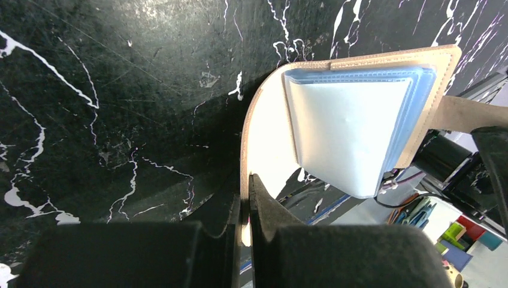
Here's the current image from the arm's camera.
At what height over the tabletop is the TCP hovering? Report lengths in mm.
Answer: 17 millimeters.
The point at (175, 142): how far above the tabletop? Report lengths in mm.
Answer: 0 millimeters.
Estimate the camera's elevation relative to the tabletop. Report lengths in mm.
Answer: 96 millimeters.
